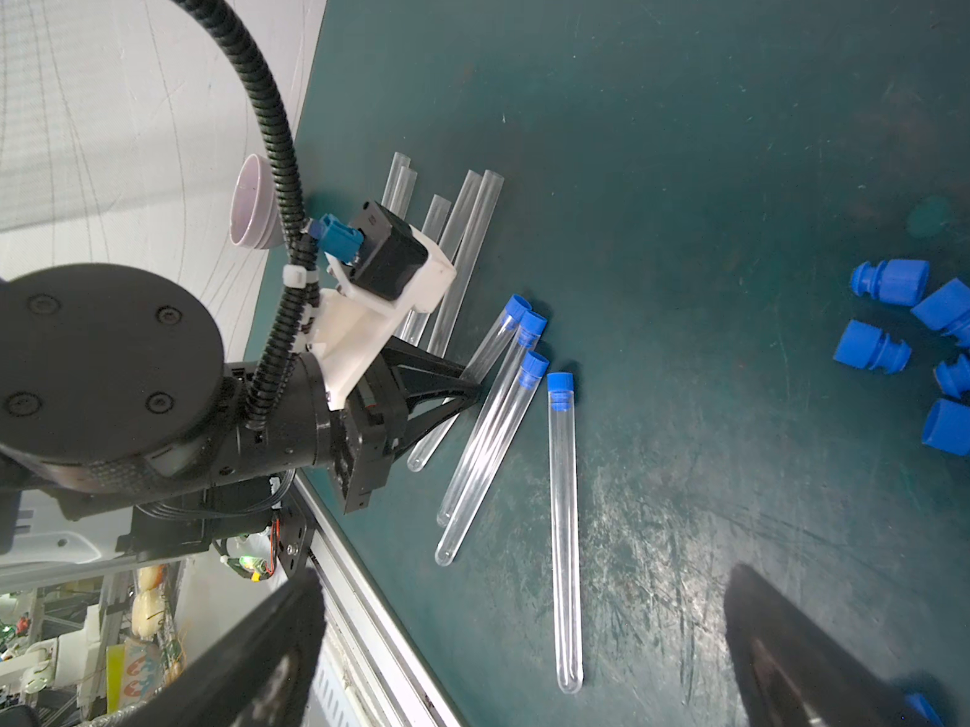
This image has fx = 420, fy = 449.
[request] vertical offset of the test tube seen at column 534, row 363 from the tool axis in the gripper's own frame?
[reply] It's 3.5 cm down.
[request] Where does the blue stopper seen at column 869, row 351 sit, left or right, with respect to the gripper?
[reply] Right.
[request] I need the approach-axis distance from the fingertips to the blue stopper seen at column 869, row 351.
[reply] 8.0 cm more.
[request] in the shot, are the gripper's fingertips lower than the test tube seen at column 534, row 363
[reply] Yep.
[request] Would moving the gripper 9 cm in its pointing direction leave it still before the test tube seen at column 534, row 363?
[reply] Yep.
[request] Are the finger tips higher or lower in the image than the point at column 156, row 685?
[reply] In the image, the finger tips appear higher than the point at column 156, row 685.
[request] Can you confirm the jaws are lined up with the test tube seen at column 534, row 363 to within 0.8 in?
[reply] Nope.
